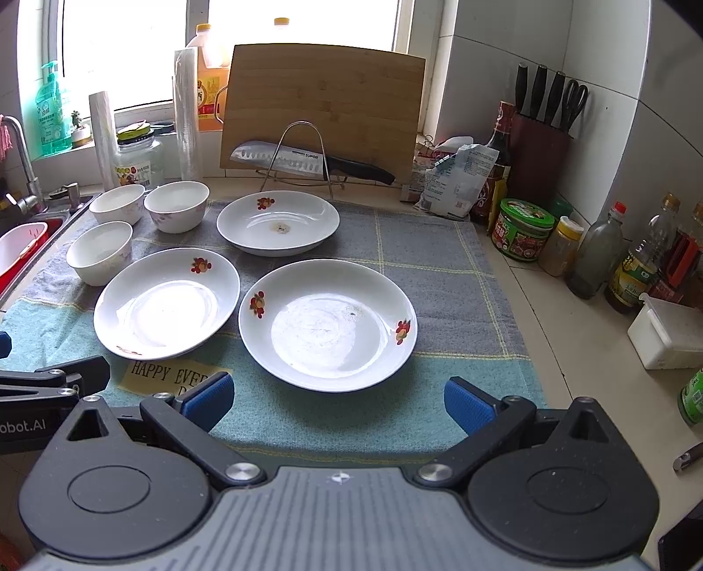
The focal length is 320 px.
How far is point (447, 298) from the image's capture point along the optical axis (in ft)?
1.340

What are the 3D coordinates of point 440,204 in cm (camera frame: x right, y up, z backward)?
(18.1, 17.5, -56.1)

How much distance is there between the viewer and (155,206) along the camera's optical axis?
1.499 ft

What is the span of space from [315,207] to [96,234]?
352 millimetres

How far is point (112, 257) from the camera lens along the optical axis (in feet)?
1.107

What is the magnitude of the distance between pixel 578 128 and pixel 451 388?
61.2 centimetres

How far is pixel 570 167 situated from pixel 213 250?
0.644 m

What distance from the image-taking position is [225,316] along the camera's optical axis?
309 millimetres

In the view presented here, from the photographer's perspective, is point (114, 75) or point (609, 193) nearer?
point (609, 193)

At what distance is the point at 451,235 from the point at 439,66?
372 millimetres

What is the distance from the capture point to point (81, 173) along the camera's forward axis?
0.604 metres

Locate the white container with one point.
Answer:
(668,333)

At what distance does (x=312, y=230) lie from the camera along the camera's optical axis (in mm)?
484

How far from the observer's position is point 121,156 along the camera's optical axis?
1.641 feet

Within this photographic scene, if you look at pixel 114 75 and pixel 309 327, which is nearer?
pixel 309 327

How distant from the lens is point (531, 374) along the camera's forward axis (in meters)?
0.323

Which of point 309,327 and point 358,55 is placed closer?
point 309,327

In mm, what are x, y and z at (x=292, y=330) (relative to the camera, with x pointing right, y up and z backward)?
(-51, -31, -341)
